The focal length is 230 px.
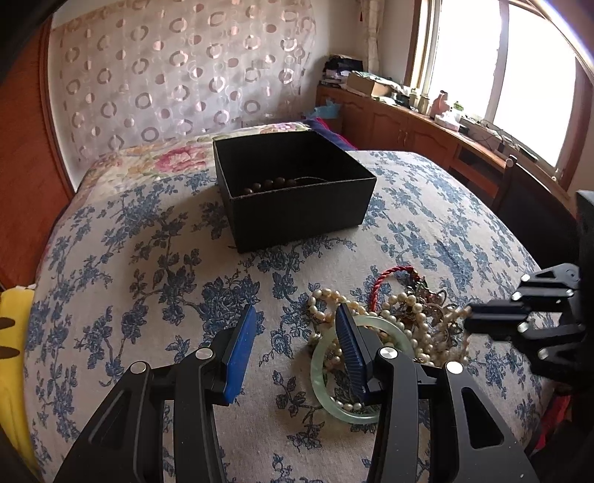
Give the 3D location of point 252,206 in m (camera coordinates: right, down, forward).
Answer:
(-0.031, -0.033, 0.157)

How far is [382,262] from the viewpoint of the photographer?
0.643 ft

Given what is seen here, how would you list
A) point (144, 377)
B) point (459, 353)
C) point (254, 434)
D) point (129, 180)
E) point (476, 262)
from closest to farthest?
point (144, 377) < point (254, 434) < point (459, 353) < point (476, 262) < point (129, 180)

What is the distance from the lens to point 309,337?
14.6 cm

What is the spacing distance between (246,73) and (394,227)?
2029 mm

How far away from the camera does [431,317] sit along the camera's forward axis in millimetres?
152

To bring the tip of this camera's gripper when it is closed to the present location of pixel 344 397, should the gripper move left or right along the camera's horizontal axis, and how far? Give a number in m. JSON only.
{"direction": "right", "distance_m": 0.030}

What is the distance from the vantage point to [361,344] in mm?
83

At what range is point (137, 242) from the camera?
190mm

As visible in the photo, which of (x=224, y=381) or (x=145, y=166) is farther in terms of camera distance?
(x=145, y=166)

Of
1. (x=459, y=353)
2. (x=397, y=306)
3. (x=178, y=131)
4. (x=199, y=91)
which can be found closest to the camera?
(x=459, y=353)

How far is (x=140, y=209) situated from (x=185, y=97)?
186.0cm

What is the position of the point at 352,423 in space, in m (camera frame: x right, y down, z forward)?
(0.033, 0.103, 0.107)

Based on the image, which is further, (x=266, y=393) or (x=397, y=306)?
(x=397, y=306)

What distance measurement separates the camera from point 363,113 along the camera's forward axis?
1.489 metres

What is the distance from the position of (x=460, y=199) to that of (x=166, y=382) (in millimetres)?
424

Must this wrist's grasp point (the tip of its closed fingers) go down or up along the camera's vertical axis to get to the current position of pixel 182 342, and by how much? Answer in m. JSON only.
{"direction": "down", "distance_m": 0.026}

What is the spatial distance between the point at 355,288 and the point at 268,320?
7.2cm

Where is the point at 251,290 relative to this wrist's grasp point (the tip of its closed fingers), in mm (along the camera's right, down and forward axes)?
(-34, -7, 37)

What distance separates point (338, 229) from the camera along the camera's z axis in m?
0.215

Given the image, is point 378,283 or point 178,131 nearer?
point 378,283

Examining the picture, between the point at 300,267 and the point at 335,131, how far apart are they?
1891 mm

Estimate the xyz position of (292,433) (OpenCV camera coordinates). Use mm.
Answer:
(-2, 104, 102)

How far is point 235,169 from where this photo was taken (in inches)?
9.70

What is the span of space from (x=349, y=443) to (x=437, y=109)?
175.3 centimetres

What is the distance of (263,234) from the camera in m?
0.182

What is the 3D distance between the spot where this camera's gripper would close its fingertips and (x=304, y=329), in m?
0.026
